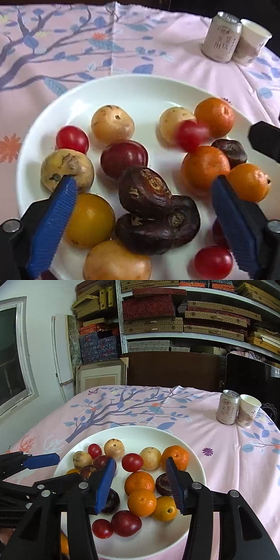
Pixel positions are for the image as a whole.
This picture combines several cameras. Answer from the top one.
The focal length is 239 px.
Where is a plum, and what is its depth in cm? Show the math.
Pixel: (124, 158)
Opposite edges: (101, 168), (144, 147)
Size in the image = sqrt((144 - 101)**2 + (168 - 147)**2) = 48 px
Actual size ~ 3.9 cm
Depth = focal length * actual size / size in the image = 239 * 3.9 / 48 = 19.4 cm
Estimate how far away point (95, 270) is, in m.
0.120
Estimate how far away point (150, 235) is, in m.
0.136
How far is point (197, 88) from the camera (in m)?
0.290
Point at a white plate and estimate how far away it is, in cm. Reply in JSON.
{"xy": [54, 128], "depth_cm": 20.7}
